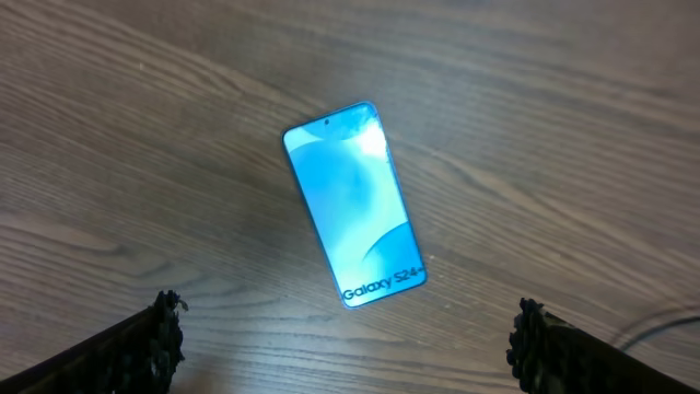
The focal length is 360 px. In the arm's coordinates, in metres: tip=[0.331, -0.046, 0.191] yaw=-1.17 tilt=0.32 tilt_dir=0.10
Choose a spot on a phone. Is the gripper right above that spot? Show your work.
Phone: pixel (336, 148)
Where the gripper would land: (326, 204)
Error right in the picture ≈ 0.008 m
Error up in the picture ≈ 0.043 m
Picture right, in the arm's axes = (cos(yaw), sin(yaw)) = (cos(-1.17), sin(-1.17)) = (0.390, -0.921)
Picture up, in the arm's axes = (-sin(yaw), cos(yaw)) = (0.921, 0.390)
Move = error right * picture right + error up * picture up = 0.008 * (0.390, -0.921) + 0.043 * (0.921, 0.390) = (0.043, 0.009) m
New position = tip + move = (0.331, -0.046) + (0.043, 0.009) = (0.374, -0.037) m
Distance to move = sqrt(0.043^2 + 0.009^2) = 0.044 m
Lined up (within 0.02 m)? 0.044 >= 0.02, so no
